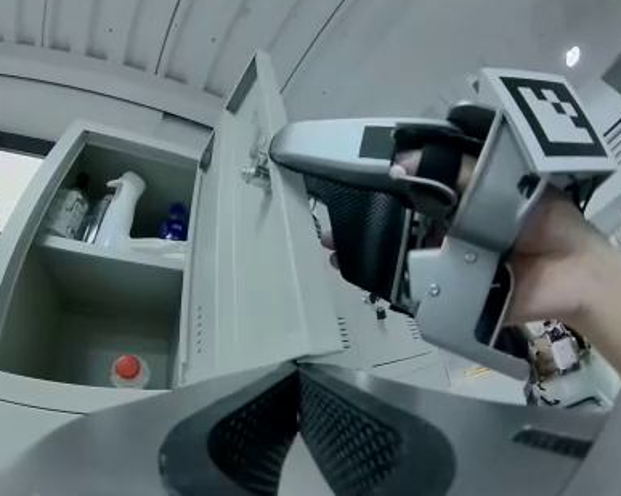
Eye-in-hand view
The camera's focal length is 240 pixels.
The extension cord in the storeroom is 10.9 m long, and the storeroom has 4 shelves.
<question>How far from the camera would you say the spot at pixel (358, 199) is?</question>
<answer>15.4 centimetres, roughly.</answer>
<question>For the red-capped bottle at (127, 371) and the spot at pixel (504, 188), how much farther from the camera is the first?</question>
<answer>It's 16.7 centimetres deeper.</answer>
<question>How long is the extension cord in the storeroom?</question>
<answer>10.9 m</answer>
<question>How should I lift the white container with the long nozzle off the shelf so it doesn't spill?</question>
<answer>Keep it upright, grip it gently</answer>
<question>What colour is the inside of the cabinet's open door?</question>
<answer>Light grey</answer>
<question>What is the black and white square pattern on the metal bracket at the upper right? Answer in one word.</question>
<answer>Marker</answer>
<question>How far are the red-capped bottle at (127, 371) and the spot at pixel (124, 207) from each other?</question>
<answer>Around 30.7 centimetres.</answer>
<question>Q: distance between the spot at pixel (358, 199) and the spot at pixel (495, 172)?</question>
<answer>Estimated: 8.3 centimetres.</answer>
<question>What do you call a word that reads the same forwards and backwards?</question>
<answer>A palindrome</answer>
